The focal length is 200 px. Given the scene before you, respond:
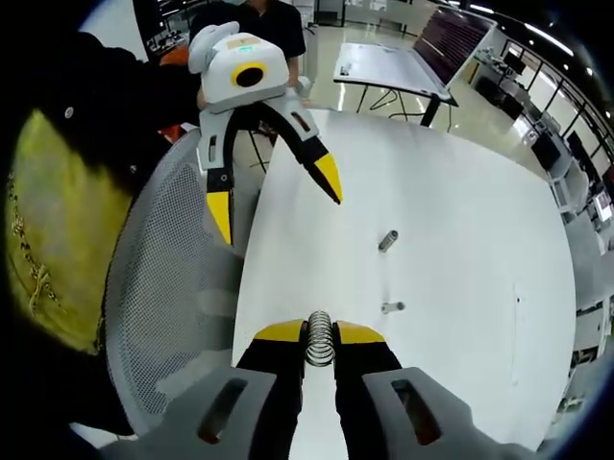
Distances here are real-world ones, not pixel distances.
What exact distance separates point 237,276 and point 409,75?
0.580m

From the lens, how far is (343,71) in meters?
0.340

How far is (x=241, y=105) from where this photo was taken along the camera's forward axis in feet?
0.525

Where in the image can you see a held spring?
[319, 339]

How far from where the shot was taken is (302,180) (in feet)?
1.235

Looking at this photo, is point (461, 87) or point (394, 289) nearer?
point (394, 289)

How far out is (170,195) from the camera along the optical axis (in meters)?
0.228

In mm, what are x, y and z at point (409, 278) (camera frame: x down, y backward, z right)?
(77, -292, 165)

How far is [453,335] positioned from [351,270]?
0.220 metres

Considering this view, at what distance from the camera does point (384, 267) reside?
302mm

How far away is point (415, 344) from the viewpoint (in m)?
0.247

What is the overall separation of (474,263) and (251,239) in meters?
0.420

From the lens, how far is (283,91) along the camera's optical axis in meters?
0.166

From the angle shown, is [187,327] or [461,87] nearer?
[187,327]

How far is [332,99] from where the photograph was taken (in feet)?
5.847

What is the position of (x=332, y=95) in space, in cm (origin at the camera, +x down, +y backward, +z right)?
(-144.0, -182.3, 26.1)

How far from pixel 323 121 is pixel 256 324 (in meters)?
0.462

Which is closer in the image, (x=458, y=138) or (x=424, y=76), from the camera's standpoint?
(x=424, y=76)
